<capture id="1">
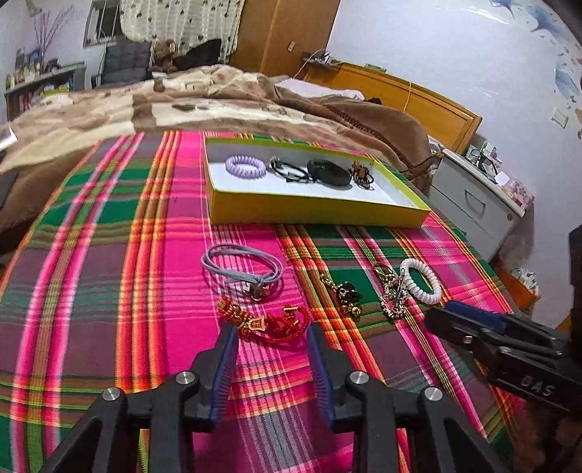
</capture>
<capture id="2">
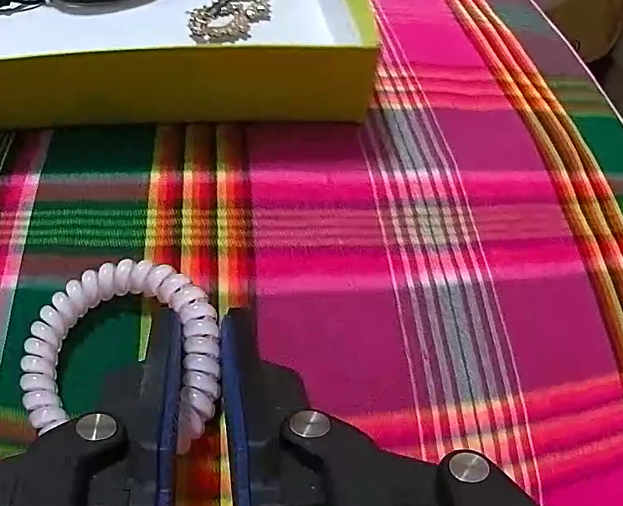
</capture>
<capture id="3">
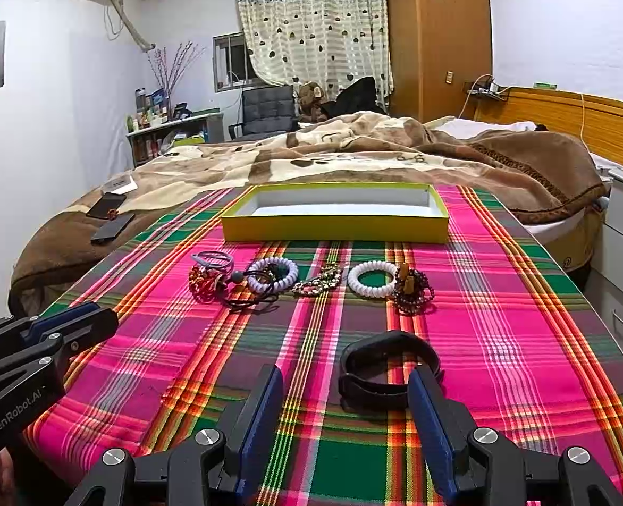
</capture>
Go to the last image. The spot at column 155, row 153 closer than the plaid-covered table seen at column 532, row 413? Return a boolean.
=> False
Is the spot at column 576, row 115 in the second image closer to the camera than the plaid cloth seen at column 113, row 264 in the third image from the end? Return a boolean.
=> False
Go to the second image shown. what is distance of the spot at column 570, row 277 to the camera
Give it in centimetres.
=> 15.7 centimeters
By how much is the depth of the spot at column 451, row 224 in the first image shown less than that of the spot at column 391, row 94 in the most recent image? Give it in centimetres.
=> 215.1 centimeters
